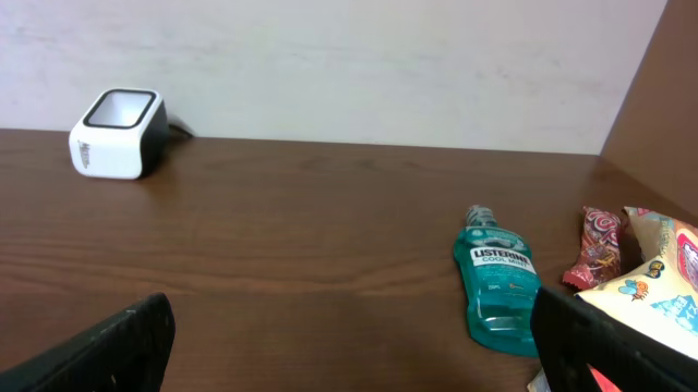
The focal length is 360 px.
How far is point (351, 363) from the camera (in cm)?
26.5
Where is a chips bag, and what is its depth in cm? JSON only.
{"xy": [654, 277], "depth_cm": 27.5}
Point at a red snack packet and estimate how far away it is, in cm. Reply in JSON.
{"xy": [591, 249], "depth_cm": 38.9}
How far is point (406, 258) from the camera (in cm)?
37.3
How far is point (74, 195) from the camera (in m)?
0.425
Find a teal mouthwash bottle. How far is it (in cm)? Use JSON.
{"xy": [496, 284], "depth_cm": 30.1}
